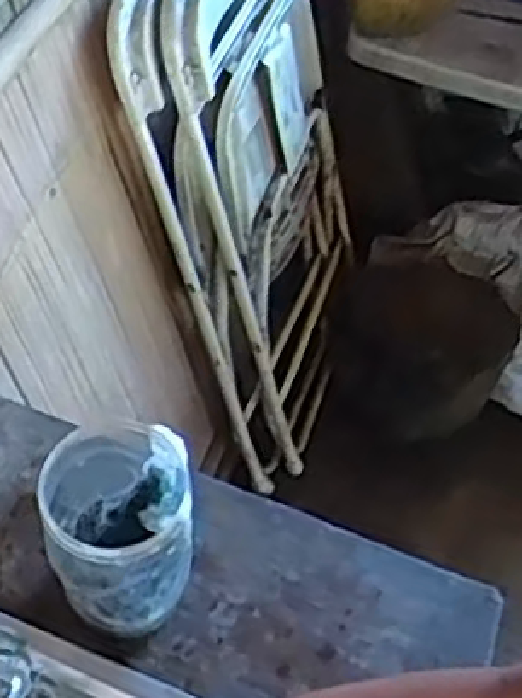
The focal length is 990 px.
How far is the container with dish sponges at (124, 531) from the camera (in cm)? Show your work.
Endpoints: (116, 425), (116, 637)
Physical size ≈ 14.9 cm
Size in the image = 637 - 425 = 212 px
Depth = focal length · physical size / size in the image = 990 · 14.9 / 212 = 69.6 cm
